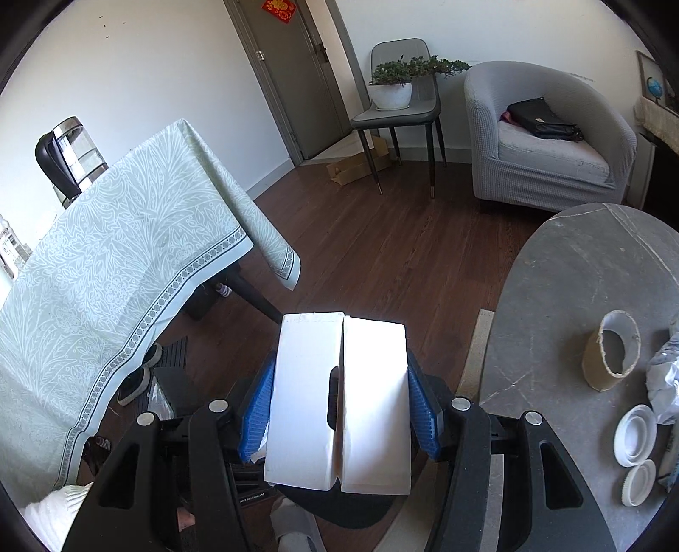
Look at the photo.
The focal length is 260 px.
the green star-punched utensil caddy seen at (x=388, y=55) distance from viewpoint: Not in the image.
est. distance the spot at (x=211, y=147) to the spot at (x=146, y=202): 60.1 inches.
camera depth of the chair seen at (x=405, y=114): 37.2 inches.
